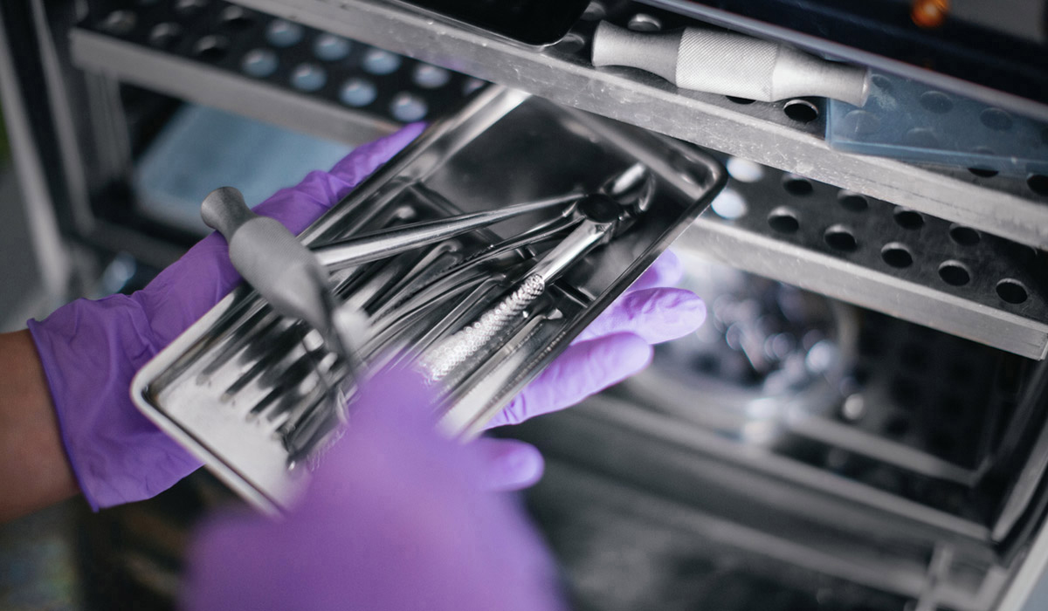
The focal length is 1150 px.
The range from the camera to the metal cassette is 36.4 cm.
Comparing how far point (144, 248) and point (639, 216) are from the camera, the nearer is point (639, 216).
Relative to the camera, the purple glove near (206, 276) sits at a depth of 37.9 cm.
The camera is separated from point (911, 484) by 42.6 cm.
